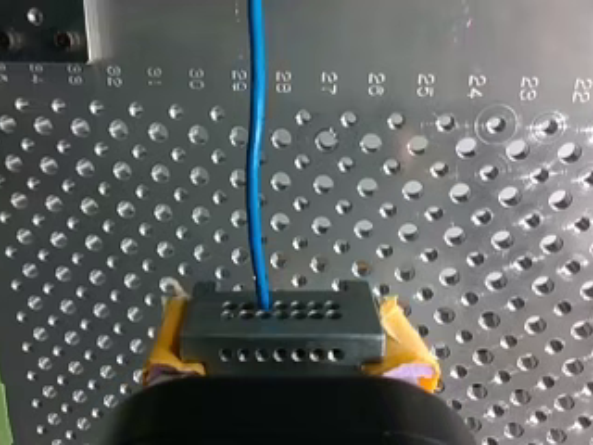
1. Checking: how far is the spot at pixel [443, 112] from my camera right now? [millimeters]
approx. 239 mm
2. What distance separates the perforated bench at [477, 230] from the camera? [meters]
approx. 0.252 m
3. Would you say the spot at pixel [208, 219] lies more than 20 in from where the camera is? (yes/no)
no
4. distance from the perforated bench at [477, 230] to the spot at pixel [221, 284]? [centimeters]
approx. 12.6 cm
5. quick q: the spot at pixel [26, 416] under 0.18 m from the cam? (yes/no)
no
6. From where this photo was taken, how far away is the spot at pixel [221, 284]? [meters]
approx. 0.285 m
